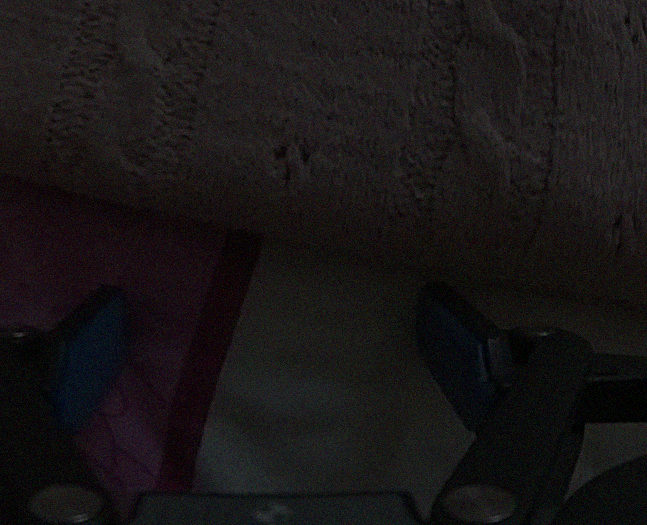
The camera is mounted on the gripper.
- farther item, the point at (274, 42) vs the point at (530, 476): The point at (274, 42)
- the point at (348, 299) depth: 16.4 cm
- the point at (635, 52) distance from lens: 15.4 cm
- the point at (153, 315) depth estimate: 16.7 cm
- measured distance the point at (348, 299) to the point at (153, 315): 4.6 cm
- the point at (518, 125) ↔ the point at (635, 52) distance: 3.8 cm
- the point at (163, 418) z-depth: 16.5 cm
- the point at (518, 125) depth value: 15.0 cm
